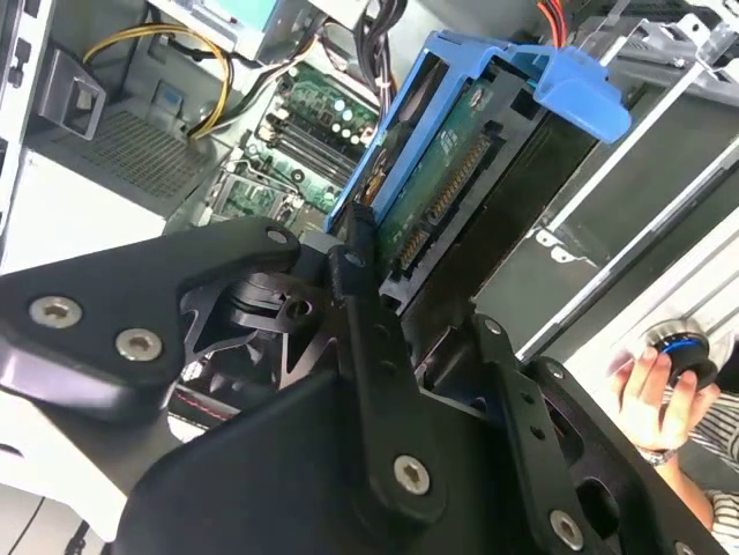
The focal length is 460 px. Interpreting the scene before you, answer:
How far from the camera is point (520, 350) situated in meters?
0.302

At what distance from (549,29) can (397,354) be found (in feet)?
1.151

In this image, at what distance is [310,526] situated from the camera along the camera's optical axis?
58 mm

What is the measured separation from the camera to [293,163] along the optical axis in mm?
392

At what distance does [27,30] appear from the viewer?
208 millimetres

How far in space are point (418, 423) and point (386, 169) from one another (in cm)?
11.6

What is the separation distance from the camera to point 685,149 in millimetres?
280

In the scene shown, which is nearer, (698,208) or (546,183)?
(546,183)

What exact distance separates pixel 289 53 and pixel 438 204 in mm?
211

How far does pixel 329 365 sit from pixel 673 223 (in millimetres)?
242

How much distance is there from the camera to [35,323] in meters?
0.062

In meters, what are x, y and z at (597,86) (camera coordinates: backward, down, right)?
(-0.100, -0.042, 0.051)

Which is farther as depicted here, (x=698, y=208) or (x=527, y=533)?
(x=698, y=208)

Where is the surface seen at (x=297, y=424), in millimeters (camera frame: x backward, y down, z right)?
(-71, 23, -11)

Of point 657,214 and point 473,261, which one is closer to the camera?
point 473,261

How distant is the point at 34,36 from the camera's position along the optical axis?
21.0cm

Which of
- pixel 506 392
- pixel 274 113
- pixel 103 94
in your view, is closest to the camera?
pixel 506 392

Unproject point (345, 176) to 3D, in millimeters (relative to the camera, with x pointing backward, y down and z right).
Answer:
(-387, -83, -18)

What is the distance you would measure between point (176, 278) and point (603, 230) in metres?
0.313

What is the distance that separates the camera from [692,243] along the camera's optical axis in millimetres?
252

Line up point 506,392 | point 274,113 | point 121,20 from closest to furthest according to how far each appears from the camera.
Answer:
1. point 506,392
2. point 121,20
3. point 274,113

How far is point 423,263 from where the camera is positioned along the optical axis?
0.424ft

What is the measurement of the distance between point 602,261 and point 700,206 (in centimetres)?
5.7
